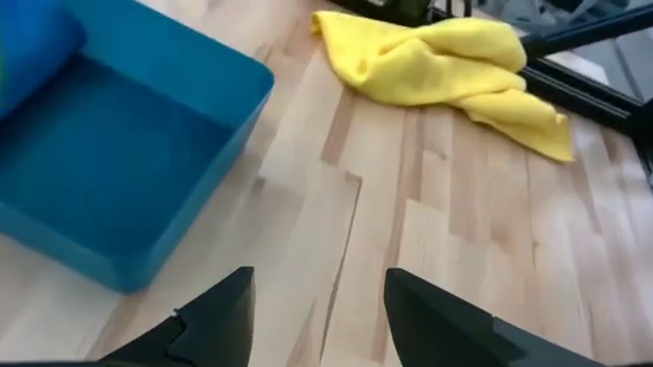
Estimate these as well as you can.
The blue towel at column 39, row 31 is positioned to the gripper's left.
The TCP, moving up or down in the tool frame to center on the blue towel at column 39, row 31, needs to go 3.5 inches up.
Measured along the approach axis, the fingertips are short of the blue towel at column 39, row 31 by 8.4 inches.
